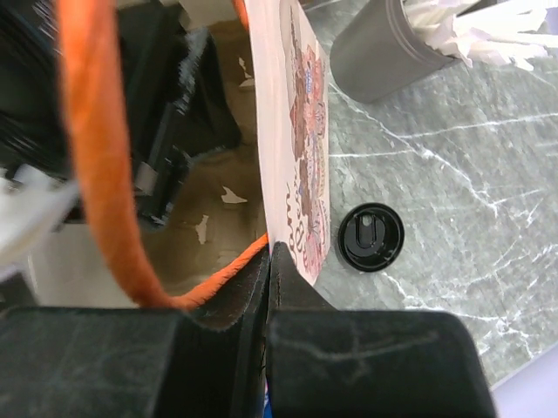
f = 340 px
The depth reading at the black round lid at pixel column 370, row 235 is 45.1 cm.
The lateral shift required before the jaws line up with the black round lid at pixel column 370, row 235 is 11.6 cm right.
